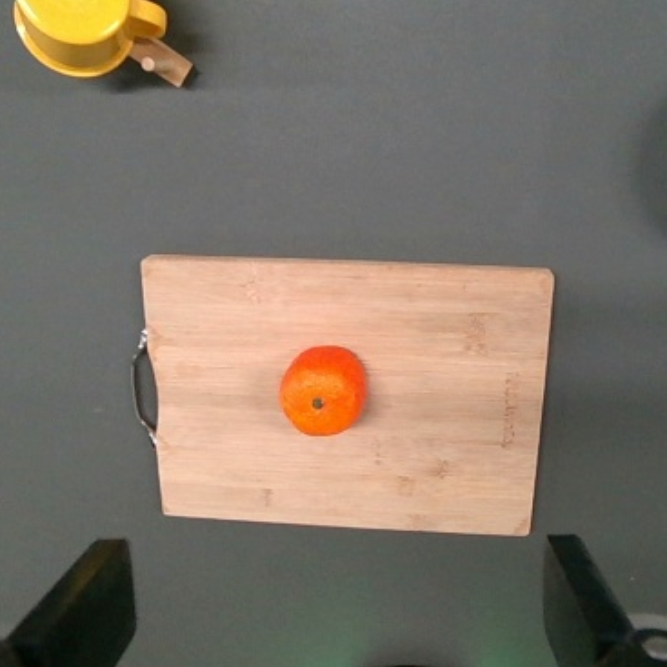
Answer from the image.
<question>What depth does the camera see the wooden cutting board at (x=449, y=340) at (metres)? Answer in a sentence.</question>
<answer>From the viewpoint of this photo, the wooden cutting board is 0.57 m away.</answer>
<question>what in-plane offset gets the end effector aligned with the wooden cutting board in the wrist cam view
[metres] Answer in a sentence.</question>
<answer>The in-plane displacement between the gripper axis and the wooden cutting board amounts to 0.06 m to the right and 0.01 m up.</answer>
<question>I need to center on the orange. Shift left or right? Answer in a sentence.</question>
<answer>To center on the orange, the arm must translate left.</answer>
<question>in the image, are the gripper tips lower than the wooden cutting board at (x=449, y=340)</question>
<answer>Yes.</answer>
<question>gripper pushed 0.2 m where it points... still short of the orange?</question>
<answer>yes</answer>
